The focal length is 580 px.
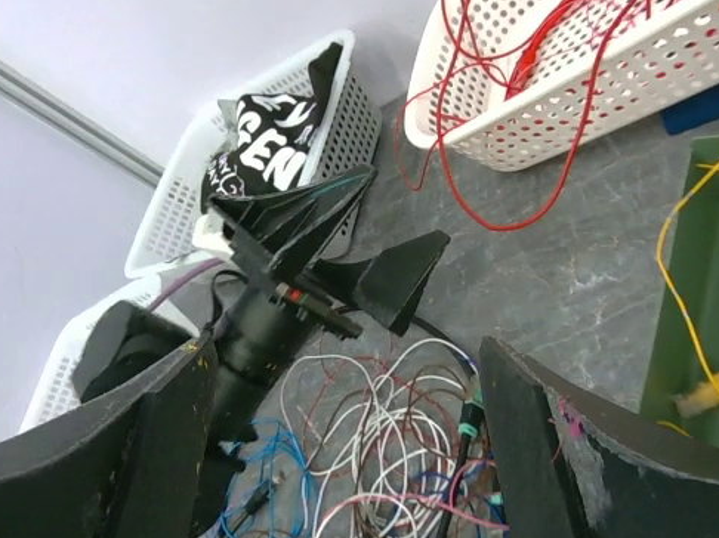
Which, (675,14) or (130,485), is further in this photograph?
(675,14)

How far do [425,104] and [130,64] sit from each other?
1.506 ft

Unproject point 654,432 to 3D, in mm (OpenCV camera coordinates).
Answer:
(44, 24, 86)

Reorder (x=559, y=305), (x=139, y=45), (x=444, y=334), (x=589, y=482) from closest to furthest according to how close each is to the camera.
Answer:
(x=589, y=482) < (x=559, y=305) < (x=444, y=334) < (x=139, y=45)

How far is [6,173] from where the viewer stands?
0.798 meters

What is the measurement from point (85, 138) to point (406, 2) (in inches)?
21.39

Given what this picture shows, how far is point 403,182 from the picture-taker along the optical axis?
0.600 metres

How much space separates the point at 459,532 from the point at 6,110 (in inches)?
32.30

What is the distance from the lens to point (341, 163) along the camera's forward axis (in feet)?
1.903

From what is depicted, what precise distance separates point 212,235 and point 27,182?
52.7 centimetres

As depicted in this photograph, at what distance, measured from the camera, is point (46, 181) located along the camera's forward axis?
835mm

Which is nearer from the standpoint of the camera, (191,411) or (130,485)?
(130,485)

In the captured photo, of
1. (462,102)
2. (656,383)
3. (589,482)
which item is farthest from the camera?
(462,102)

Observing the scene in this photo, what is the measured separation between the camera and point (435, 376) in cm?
45.0

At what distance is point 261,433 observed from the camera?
562 millimetres

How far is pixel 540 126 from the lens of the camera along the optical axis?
0.408 m

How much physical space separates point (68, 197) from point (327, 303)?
644 mm

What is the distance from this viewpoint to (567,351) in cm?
38.8

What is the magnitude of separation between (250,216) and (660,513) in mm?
323

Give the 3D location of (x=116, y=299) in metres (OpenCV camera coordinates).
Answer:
(-0.303, 0.038, 0.714)

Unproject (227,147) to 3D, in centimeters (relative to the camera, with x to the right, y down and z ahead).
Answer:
(-17.8, -16.4, 77.7)

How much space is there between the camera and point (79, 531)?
7.4 cm

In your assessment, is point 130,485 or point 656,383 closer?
point 130,485
